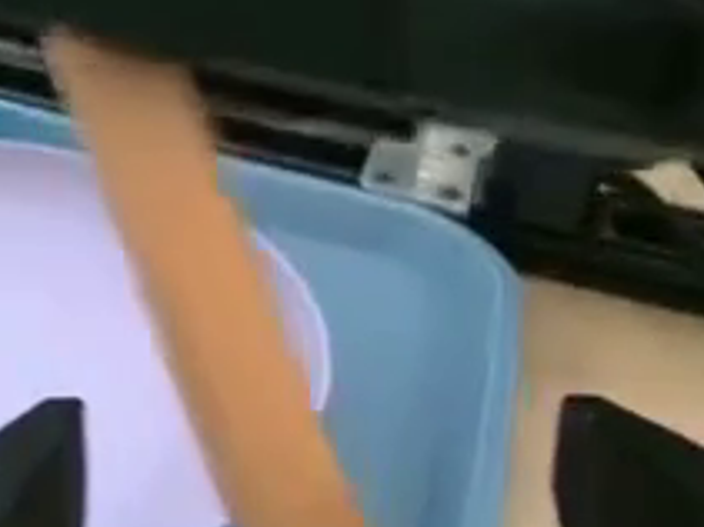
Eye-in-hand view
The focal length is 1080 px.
Seen from the camera, which is farther off, point (51, 368) or point (615, 245)?
=> Point (615, 245).
Can you tell if point (318, 348) is more than 80 cm away from the camera? Yes or no?
=> No.
Depth of point (118, 1) from the viewer?
=> 8.1 cm.
Does point (201, 408) lie beyond 5 cm of the camera? Yes or no?
=> Yes.
Point (578, 438) — depth?
=> 10.0 cm.
